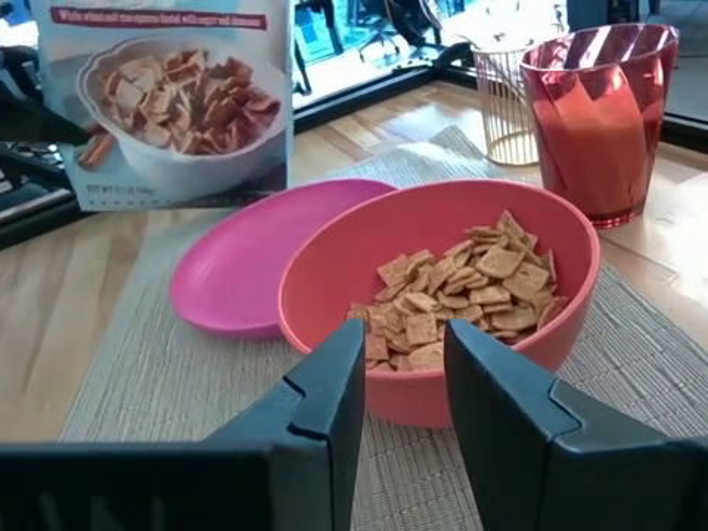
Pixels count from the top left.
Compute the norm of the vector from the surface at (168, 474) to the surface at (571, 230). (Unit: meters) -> 0.217 metres
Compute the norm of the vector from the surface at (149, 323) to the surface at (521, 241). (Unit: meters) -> 0.292 metres
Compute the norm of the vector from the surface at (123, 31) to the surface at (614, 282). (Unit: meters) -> 0.421 metres
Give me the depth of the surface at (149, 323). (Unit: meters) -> 0.386 metres
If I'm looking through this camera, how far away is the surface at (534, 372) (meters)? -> 0.076 metres
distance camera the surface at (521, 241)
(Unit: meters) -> 0.245 metres
